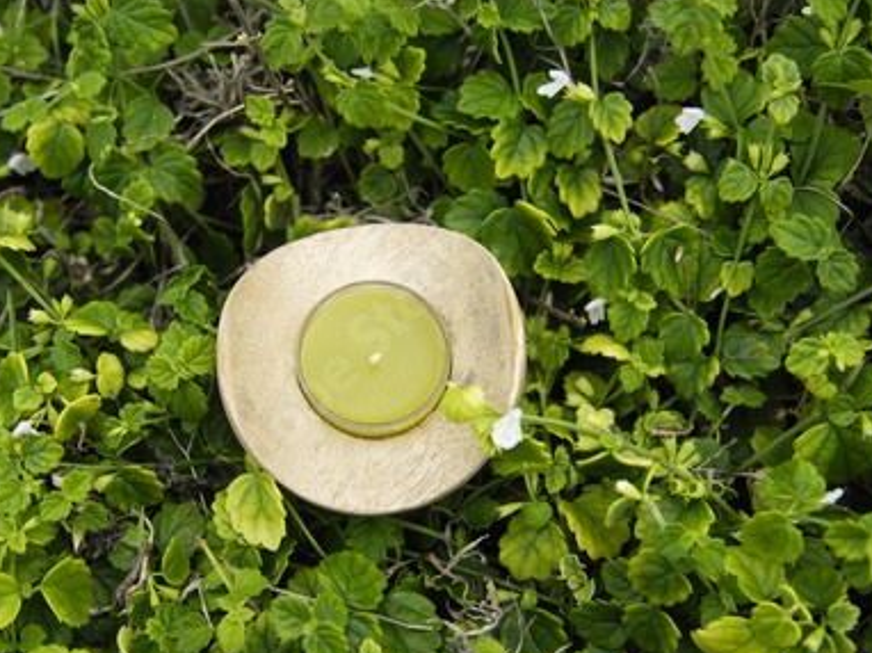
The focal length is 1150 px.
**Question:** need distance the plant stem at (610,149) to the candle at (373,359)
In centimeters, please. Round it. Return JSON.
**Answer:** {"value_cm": 9}

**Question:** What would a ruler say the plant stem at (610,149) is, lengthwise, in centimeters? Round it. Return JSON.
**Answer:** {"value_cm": 5}

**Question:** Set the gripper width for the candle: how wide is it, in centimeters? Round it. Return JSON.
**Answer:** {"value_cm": 4}

